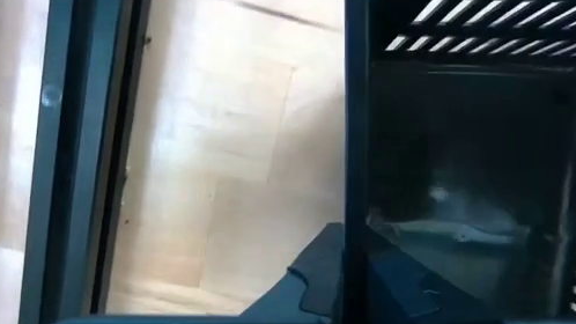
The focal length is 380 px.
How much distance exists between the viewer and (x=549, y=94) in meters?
0.129

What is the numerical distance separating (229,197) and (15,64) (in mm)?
86

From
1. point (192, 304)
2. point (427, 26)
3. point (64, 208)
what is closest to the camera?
point (427, 26)

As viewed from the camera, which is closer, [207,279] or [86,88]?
[86,88]

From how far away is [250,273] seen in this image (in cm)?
15.0

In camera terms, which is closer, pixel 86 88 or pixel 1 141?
pixel 86 88

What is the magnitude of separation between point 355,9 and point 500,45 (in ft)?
0.205

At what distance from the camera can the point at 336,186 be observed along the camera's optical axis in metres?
0.142

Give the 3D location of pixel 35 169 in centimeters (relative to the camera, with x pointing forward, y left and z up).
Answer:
(12.6, 8.1, -0.3)

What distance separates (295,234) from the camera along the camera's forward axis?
0.146 metres

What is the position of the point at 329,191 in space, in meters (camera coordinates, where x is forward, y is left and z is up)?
(0.143, -0.016, -0.011)

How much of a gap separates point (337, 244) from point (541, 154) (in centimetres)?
9.9

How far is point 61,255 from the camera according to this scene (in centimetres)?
13.4

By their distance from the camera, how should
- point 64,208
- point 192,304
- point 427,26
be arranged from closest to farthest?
point 427,26
point 64,208
point 192,304

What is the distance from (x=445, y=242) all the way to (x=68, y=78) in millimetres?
142

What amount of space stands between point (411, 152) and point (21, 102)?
141mm

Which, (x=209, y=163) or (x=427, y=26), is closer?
(x=427, y=26)

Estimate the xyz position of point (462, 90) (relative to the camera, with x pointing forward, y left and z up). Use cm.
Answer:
(13.1, -6.3, 2.6)

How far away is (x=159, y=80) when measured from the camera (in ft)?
0.455

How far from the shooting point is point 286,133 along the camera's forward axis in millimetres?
140

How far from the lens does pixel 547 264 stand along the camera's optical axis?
0.459ft

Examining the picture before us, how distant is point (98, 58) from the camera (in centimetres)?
12.1

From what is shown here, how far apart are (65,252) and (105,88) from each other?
0.059 m
